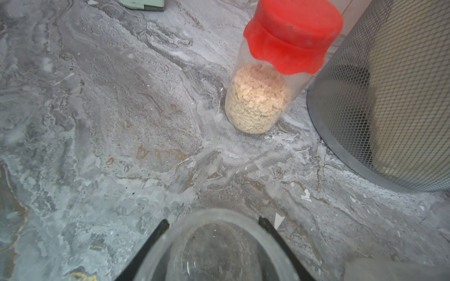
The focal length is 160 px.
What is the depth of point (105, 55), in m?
0.252
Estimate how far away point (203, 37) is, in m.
0.309
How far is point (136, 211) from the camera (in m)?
0.157
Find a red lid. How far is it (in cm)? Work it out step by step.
Position in the image: (293, 29)
Edges: (255, 10), (327, 49)
Span in pixels = √((327 - 255)² + (49 - 10)²) = 82 px
Real span ≈ 5.9 cm
Distance from the camera = focal length × real span / span in pixels = 160 × 5.9 / 82 = 11.5 cm
